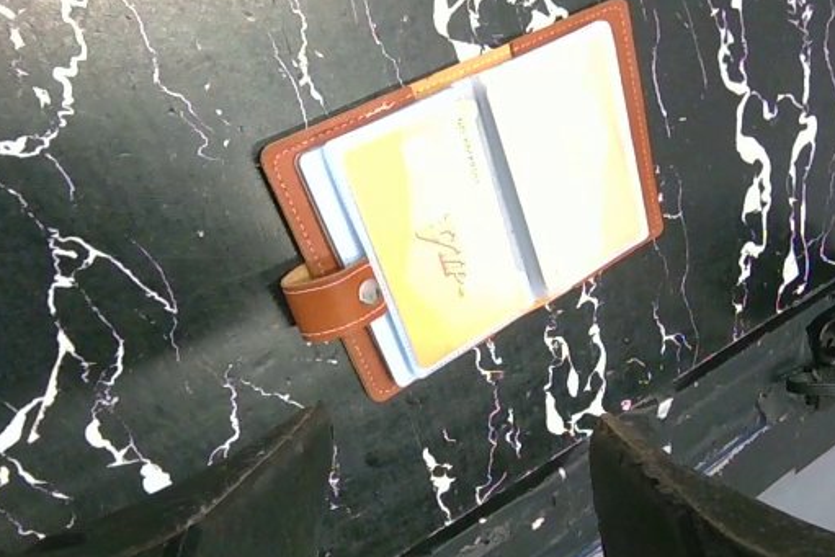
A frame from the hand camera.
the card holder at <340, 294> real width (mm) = 97
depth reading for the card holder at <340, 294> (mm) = 212
